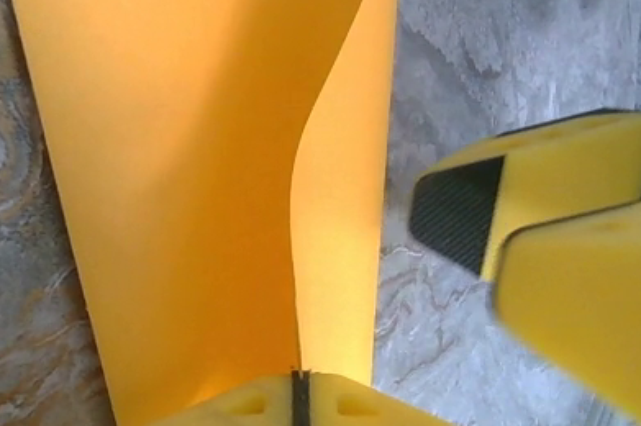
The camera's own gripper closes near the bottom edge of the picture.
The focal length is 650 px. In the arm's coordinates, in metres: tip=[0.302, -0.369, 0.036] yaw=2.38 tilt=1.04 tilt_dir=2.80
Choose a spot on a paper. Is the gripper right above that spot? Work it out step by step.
Paper: at (186, 105)
Where the gripper would land: (218, 389)
Offset right in the picture ≈ -0.006 m
Offset up in the picture ≈ 0.044 m
Picture right, in the arm's axes = (cos(yaw), sin(yaw)) = (cos(2.38), sin(2.38)) = (-0.724, 0.690)
Picture up, in the arm's axes = (-sin(yaw), cos(yaw)) = (-0.690, -0.724)
Move = offset right × picture right + offset up × picture up = -0.006 × (-0.724, 0.690) + 0.044 × (-0.690, -0.724) = (-0.026, -0.036) m
Target = tip + move = (0.302, -0.369) + (-0.026, -0.036) = (0.276, -0.405) m
Distance to move = √((-0.026)² + (-0.036)²) = 0.044 m
Lined up (within 0.02 m)? 0.044 ≥ 0.02, so no
